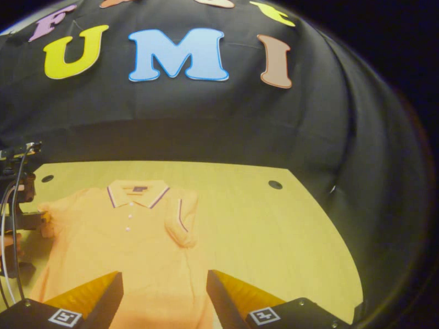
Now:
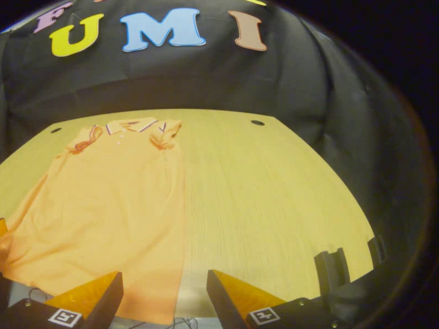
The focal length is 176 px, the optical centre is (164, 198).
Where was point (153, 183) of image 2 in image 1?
[180, 305]
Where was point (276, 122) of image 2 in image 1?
[289, 177]
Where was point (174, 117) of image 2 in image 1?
[187, 177]
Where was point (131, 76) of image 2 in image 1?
[136, 116]
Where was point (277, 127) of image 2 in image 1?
[291, 186]
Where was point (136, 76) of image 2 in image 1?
[142, 117]
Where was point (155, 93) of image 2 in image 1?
[164, 140]
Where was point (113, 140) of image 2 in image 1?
[120, 222]
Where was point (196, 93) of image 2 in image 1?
[210, 142]
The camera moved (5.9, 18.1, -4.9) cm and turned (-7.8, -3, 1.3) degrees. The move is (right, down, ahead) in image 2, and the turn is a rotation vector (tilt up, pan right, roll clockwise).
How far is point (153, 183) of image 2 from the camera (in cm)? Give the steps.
Match in image 1: (180, 305)
Lens distortion: too large to triangulate
Depth by eye ≈ 29.3 cm
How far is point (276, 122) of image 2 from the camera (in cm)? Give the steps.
Match in image 1: (289, 177)
Lens distortion: too large to triangulate
Depth by eye ≈ 54.2 cm
